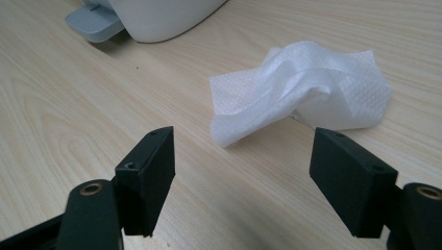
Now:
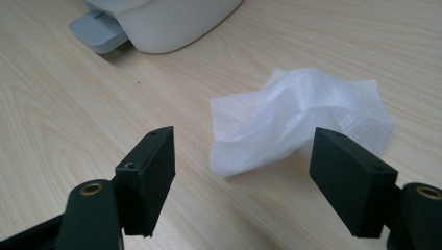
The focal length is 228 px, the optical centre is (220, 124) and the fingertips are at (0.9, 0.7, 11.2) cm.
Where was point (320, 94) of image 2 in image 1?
[317, 63]
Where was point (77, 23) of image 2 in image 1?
[73, 16]
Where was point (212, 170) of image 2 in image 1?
[213, 140]
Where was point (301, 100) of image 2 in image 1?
[299, 68]
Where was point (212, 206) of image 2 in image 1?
[214, 176]
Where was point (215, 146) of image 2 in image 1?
[215, 118]
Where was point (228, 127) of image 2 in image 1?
[228, 102]
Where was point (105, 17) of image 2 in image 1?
[101, 9]
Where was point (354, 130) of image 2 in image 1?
[354, 92]
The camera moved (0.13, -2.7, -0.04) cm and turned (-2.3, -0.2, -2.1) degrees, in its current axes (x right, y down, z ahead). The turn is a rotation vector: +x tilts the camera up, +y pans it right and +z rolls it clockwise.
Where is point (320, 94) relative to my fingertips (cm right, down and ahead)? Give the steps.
Match in image 1: (317, 63)
Lens distortion: small
Without the rotation = (317, 63) rotated by (2.3, 0.2, 2.1) degrees = (321, 57)
Parallax in y = 57 - 94 = -37 px
Pixels from centre = 57 - 124 = -67 px
Depth = (focal length * move down - pixels from centre * move ahead) / parallax = (228 * (-2.7) - (-67) * (-0.04)) / (-37) = (-615.6 - 2.68) / (-37) = -618.28 / (-37) = 16.7 cm
Right of the camera = (x - centre x) * depth / focal length = (320 - 220) * 16.7 / 228 = 7.3 cm
Down from the camera = (y - centre y) * depth / focal length = (94 - 124) * 16.7 / 228 = -2.2 cm
Offset = (right, down, depth) - fingertips = (7.3, -2.2, 16.7) - (0.9, 0.7, 11.2) = (6.4, -2.9, 5.5) cm
Would the fingertips close on that exact spot? no
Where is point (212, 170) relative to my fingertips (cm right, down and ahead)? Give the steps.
Match in image 1: (213, 140)
Lens distortion: small
Without the rotation = (213, 140) rotated by (2.3, 0.2, 2.1) degrees = (213, 131)
Parallax in y = 131 - 170 = -39 px
Pixels from centre = 131 - 124 = 7 px
Depth = (focal length * move down - pixels from centre * move ahead) / parallax = (228 * (-2.7) - 7 * (-0.04)) / (-39) = (-615.6 - (-0.28)) / (-39) = -615.32 / (-39) = 15.8 cm
Right of the camera = (x - centre x) * depth / focal length = (212 - 220) * 15.8 / 228 = -0.6 cm
Down from the camera = (y - centre y) * depth / focal length = (170 - 124) * 15.8 / 228 = 3.2 cm
Offset = (right, down, depth) - fingertips = (-0.6, 3.2, 15.8) - (0.9, 0.7, 11.2) = (-1.5, 2.5, 4.6) cm
Would the fingertips close on that exact spot? no
